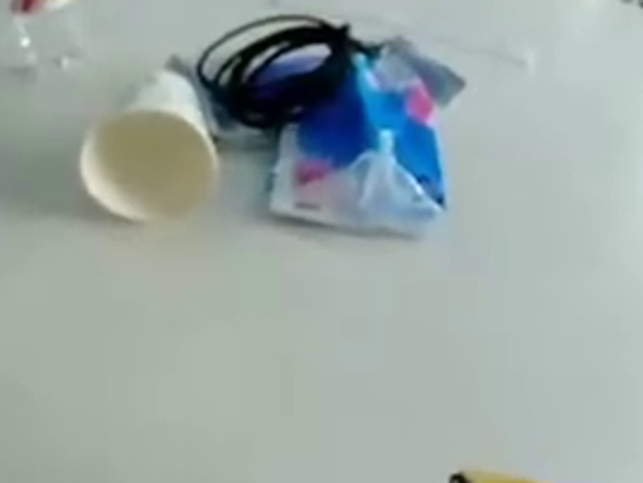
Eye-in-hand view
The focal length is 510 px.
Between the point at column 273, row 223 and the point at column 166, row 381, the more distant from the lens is the point at column 273, row 223.
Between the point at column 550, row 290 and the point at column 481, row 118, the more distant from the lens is the point at column 481, row 118.
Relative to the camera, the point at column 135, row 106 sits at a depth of 23.7 cm.
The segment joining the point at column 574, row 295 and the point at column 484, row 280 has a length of 6.1 cm.
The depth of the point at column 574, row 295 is 26.9 cm.
